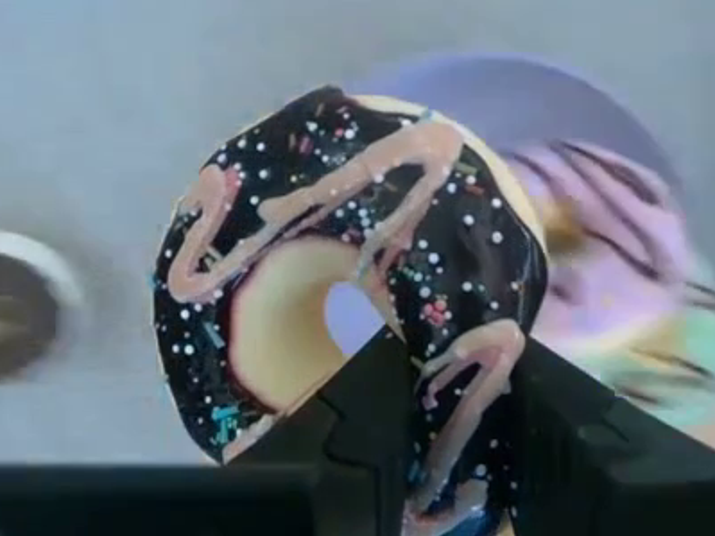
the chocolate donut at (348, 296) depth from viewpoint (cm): 10
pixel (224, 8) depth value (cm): 21
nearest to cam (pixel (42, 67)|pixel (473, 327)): pixel (473, 327)
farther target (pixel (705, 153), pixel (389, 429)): pixel (705, 153)
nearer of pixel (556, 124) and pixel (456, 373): pixel (456, 373)
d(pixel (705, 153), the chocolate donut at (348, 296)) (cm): 23
